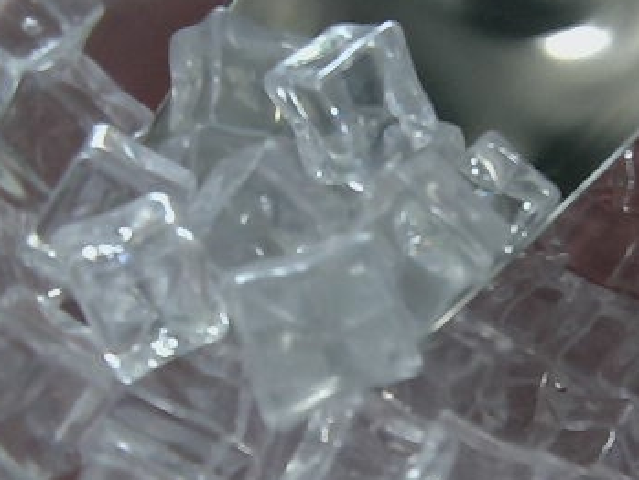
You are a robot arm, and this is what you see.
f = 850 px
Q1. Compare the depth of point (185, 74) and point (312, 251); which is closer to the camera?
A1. Closer: point (312, 251)

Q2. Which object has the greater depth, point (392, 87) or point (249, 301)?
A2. Point (392, 87) is farther.

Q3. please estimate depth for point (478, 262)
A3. The depth is 13.9 cm.

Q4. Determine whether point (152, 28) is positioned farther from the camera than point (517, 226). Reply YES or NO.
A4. YES.

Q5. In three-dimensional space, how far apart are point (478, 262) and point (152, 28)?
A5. I'd say 11.2 cm.

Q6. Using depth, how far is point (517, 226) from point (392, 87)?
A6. Roughly 3.6 cm in a straight line.

